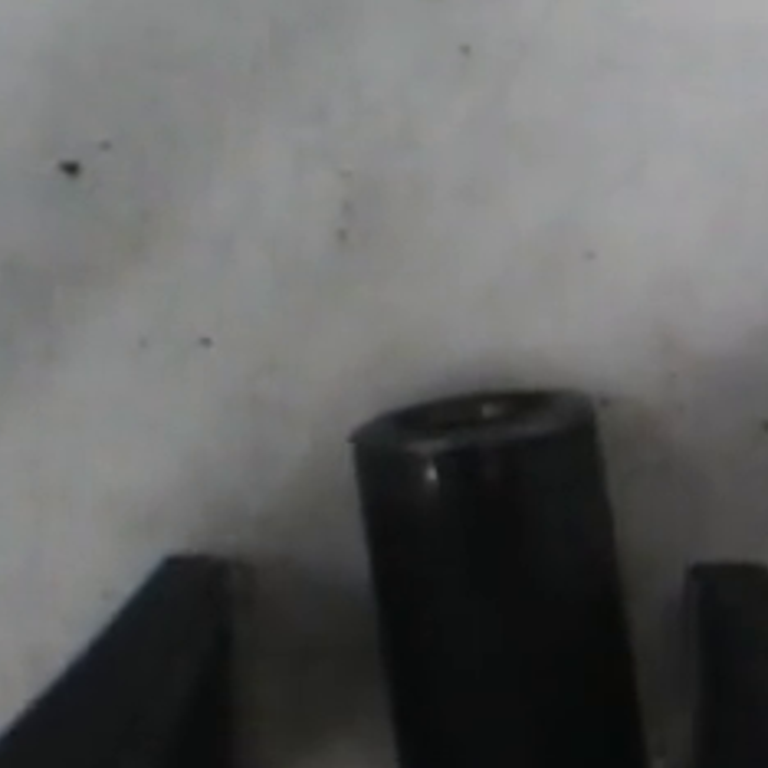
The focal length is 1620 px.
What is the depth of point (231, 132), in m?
0.125
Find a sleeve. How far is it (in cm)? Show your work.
Position in the image: (507, 648)
Edges: (388, 679), (631, 643)
Span in pixels = √((631 - 388)² + (679 - 643)²) = 246 px
Physical span ≈ 1.8 cm
Distance from the camera = focal length · physical span / span in pixels = 1620 · 1.8 / 246 = 11.9 cm
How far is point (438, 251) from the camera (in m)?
0.127
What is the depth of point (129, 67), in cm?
12.4
